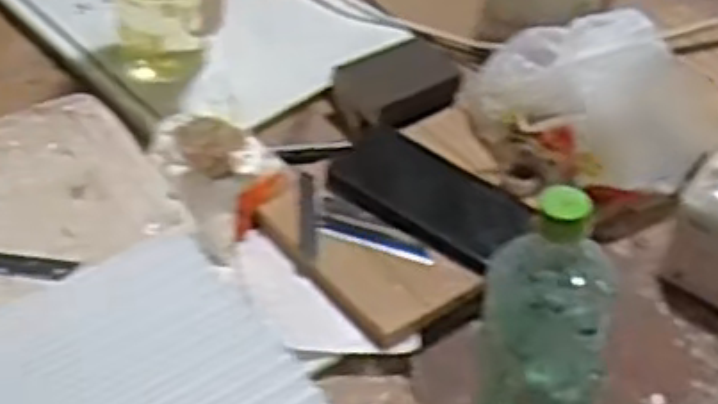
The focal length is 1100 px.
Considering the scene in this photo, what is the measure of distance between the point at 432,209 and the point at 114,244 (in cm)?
26.4

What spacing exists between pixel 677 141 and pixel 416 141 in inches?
8.53

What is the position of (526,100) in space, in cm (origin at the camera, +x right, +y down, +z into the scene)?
(13.5, -8.2, 88.4)

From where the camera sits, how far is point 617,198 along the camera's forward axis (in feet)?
3.053

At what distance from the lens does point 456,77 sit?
1.012 meters

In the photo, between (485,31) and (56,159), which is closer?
(56,159)

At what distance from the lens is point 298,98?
40.47 inches

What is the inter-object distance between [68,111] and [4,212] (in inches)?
4.73

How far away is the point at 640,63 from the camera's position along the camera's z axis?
860 millimetres

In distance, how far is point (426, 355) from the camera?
82.9cm

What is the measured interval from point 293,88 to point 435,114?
167 mm

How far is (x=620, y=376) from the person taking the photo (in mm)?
804

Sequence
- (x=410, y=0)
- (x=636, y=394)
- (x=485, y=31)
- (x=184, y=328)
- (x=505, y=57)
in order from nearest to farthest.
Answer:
1. (x=184, y=328)
2. (x=636, y=394)
3. (x=505, y=57)
4. (x=485, y=31)
5. (x=410, y=0)

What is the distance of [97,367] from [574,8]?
0.575 meters

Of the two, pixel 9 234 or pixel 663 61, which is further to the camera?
pixel 663 61

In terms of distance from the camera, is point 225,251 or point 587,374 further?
point 225,251

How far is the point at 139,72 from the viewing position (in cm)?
102.2

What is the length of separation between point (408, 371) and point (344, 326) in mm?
57

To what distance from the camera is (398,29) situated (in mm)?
1085

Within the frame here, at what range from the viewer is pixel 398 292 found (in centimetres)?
82.0

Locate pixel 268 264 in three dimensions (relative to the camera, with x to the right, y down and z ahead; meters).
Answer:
(-0.070, 0.048, 0.846)

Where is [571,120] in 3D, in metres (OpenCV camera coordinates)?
(0.167, -0.065, 0.866)

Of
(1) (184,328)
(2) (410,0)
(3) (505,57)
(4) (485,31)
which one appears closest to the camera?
(1) (184,328)
